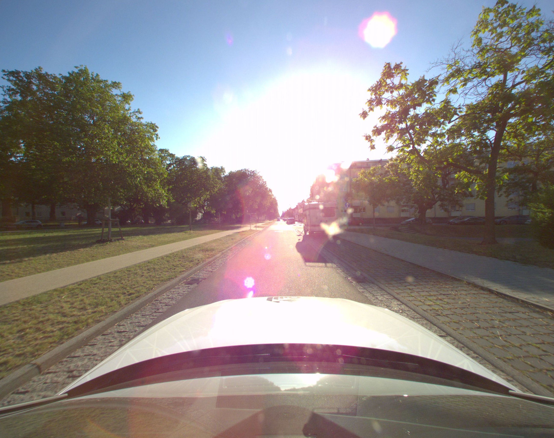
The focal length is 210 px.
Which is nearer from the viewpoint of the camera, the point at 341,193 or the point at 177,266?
the point at 177,266

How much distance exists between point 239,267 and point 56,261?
5.74 m

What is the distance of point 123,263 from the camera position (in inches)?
261

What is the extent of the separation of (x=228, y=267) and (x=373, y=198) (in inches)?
617

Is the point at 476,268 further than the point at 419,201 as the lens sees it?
No

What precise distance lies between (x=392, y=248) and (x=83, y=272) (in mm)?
10975

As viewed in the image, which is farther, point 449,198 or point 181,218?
point 181,218

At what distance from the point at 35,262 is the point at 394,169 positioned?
2800 centimetres

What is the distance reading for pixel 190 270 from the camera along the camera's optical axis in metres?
6.16

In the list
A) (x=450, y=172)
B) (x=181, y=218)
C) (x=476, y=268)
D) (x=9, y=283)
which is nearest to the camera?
(x=9, y=283)

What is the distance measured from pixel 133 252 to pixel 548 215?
16.9 m

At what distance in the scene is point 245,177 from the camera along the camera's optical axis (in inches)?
1880

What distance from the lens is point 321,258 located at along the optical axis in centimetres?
793

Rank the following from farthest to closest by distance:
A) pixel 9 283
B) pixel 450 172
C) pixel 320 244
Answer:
1. pixel 450 172
2. pixel 320 244
3. pixel 9 283

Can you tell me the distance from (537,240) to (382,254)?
6.57m

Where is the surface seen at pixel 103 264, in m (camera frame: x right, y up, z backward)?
(-5.42, -1.42, -6.35)

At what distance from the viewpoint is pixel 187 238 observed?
1463cm

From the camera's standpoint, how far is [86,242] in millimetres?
11401

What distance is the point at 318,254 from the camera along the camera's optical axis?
8.86 meters

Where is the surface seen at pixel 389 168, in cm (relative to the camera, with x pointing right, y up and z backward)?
(1292, 580, -2475)

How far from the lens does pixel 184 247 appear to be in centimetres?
1022

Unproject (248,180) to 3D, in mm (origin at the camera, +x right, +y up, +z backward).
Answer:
(-7112, 8000, -45560)

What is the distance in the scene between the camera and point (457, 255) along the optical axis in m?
7.37
